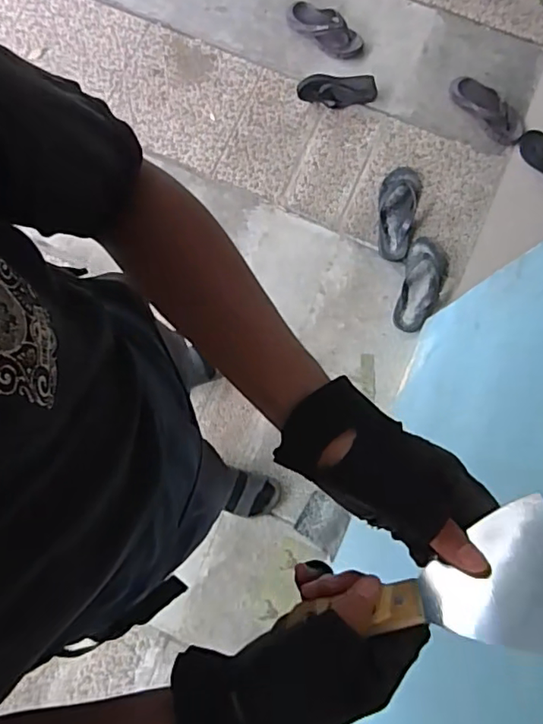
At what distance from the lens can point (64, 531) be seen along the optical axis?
0.311 meters

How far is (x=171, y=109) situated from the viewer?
5.515 feet

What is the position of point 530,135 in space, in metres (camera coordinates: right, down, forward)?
(0.784, -0.684, 1.577)

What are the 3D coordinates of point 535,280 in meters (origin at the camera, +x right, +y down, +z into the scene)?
(0.390, -0.120, 0.784)

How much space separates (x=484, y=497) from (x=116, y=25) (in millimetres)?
1954

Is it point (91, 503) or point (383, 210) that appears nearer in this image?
point (91, 503)

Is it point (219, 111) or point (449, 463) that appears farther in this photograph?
point (219, 111)

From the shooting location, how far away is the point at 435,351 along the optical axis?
4.333 feet

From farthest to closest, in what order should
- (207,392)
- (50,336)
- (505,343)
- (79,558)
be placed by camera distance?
1. (207,392)
2. (505,343)
3. (79,558)
4. (50,336)

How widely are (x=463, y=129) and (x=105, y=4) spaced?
4.111 ft

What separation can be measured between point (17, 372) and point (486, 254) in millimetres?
1554

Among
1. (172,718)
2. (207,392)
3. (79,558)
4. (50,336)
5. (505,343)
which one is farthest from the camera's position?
(207,392)

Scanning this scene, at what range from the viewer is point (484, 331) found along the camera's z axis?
0.950m

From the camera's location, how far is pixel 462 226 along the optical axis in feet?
5.289

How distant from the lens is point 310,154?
5.423ft

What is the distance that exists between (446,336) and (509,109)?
33.67 inches

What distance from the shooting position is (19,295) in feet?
0.907

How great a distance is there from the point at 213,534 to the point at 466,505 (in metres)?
1.269

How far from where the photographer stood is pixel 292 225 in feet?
5.307

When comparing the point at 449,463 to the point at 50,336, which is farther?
the point at 449,463

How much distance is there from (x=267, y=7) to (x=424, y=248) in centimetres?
95.0

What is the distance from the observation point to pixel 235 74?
1.670m

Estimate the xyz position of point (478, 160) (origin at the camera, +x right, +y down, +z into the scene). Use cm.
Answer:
(64.0, -62.3, 162.4)
